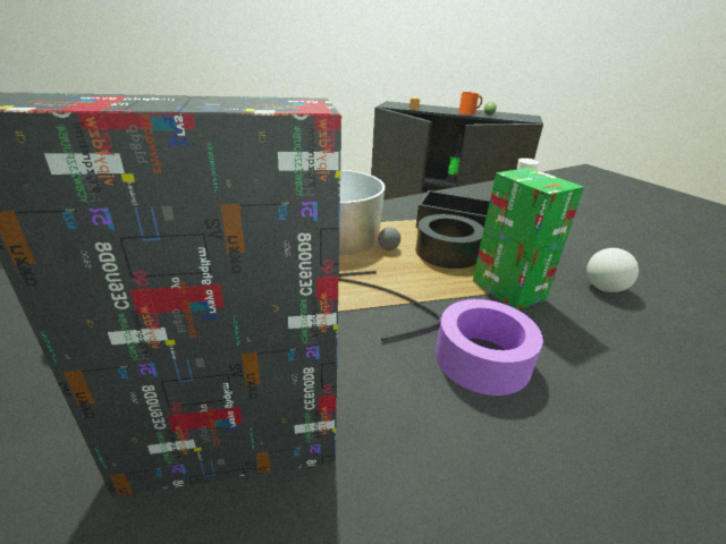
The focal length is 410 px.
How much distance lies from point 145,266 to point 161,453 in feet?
0.54

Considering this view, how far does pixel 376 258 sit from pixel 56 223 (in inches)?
19.76

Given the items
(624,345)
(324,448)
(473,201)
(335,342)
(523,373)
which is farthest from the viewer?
(473,201)

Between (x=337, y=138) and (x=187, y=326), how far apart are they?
0.15m

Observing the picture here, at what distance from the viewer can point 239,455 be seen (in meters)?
0.33

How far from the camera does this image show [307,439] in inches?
13.30

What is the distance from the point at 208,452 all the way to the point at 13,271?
0.617 ft

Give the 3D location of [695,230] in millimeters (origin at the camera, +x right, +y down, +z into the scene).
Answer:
(693, -86, 850)

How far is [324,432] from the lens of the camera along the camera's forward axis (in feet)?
1.11

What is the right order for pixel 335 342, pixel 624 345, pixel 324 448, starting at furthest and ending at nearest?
pixel 624 345
pixel 324 448
pixel 335 342

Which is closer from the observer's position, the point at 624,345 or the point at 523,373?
the point at 523,373

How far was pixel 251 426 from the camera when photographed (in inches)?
12.47

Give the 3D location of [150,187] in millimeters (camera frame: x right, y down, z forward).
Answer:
(-110, -44, 211)

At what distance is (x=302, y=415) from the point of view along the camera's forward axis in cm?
32.2

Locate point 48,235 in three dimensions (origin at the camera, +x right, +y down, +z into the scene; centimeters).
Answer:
(-16.4, -1.9, 21.3)

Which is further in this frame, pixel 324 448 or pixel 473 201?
pixel 473 201

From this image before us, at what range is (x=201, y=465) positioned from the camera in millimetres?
328

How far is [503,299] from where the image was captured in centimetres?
58.5

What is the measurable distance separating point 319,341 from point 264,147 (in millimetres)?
137

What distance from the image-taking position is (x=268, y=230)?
0.774 ft

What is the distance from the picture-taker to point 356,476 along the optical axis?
0.35 m

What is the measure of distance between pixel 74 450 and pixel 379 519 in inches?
10.73

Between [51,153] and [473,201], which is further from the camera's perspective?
[473,201]
